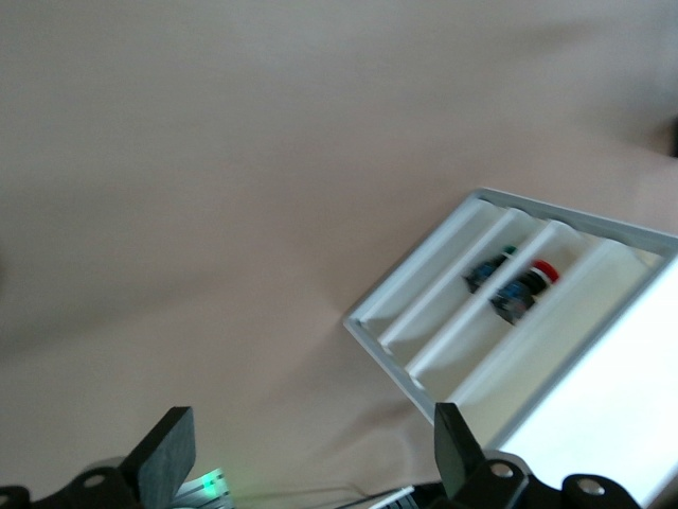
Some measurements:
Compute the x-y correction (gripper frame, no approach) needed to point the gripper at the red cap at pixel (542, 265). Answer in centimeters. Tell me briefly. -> Move 23.9cm right and 2.8cm up.
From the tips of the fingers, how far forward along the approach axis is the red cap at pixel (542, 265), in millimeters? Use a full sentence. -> Moving straight along its axis, the tool tip reaches the level of the red cap at pixel (542, 265) after 307mm.
